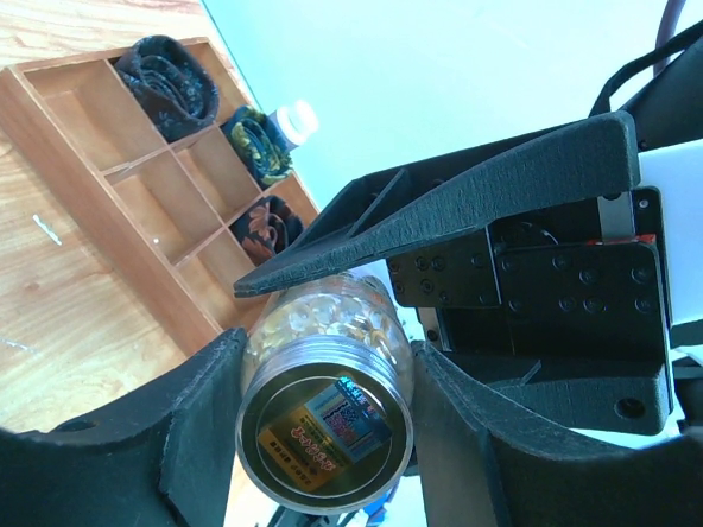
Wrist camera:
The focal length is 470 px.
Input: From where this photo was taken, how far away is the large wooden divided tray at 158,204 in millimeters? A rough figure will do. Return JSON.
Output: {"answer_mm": 430}
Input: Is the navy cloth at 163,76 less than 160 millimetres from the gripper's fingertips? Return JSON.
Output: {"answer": false}
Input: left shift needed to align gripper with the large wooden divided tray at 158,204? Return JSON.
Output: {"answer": true}
